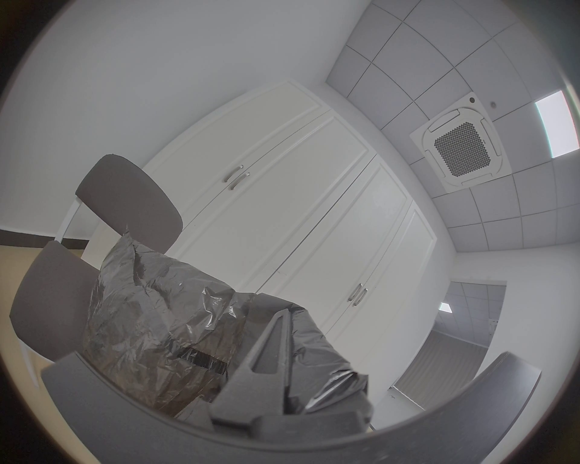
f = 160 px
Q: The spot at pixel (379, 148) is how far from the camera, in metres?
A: 1.597
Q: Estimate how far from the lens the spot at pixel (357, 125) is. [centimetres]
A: 155.9
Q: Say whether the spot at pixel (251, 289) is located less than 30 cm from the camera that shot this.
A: no
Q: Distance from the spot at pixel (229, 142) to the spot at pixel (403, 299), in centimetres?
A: 129.7
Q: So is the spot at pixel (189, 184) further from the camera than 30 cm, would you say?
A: yes
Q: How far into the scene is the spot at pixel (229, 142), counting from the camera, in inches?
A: 25.4
